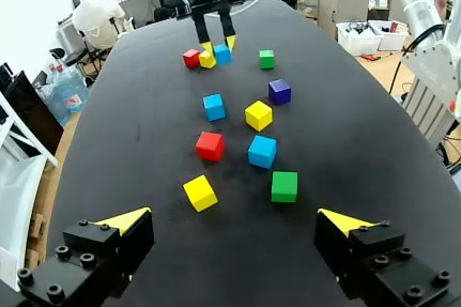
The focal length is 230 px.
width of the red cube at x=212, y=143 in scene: 3.8 cm
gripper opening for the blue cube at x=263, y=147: 3.6 cm
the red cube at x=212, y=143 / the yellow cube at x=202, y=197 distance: 8.3 cm
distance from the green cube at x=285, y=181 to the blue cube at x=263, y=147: 5.9 cm
